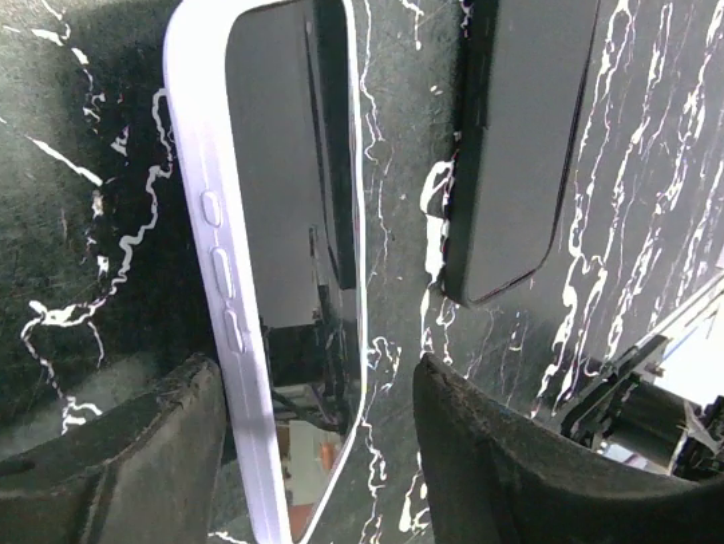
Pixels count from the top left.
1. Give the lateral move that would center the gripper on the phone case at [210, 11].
Roughly 19 mm to the left.
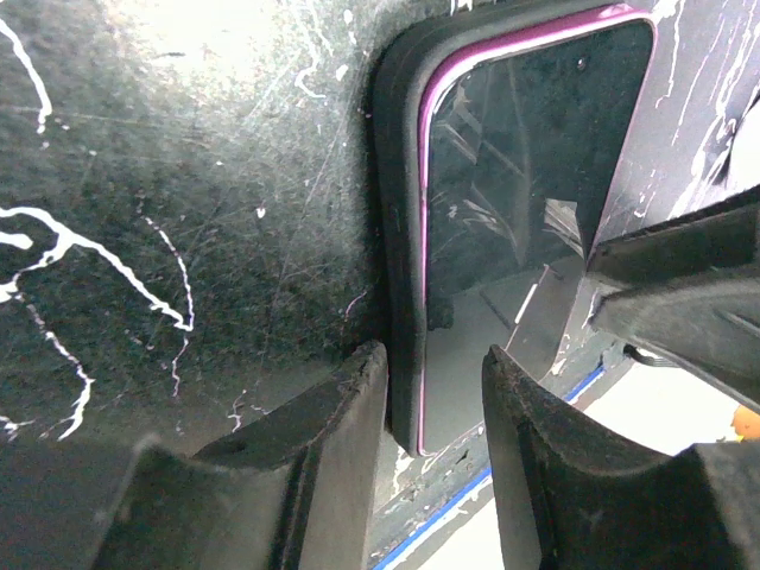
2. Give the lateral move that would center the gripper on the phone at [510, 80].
Roughly 16 mm to the right.
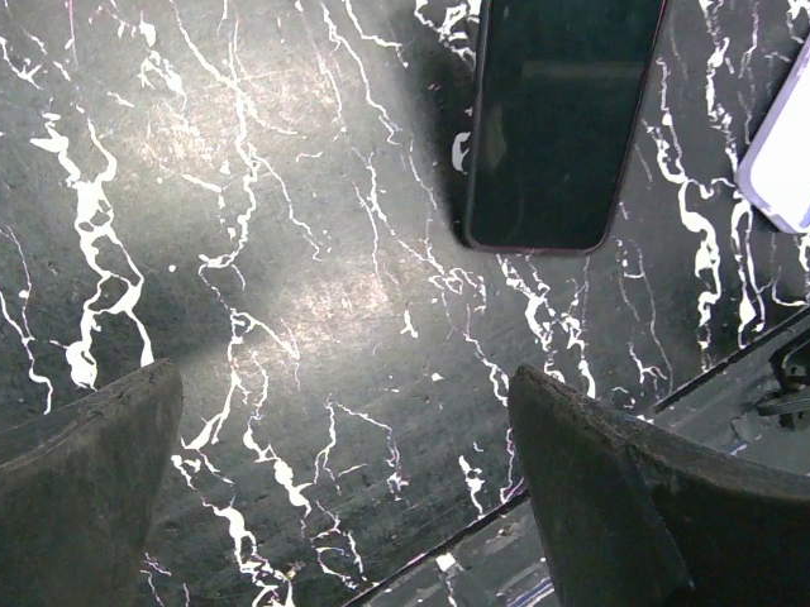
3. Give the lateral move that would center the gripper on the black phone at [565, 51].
Roughly 93 mm to the right.
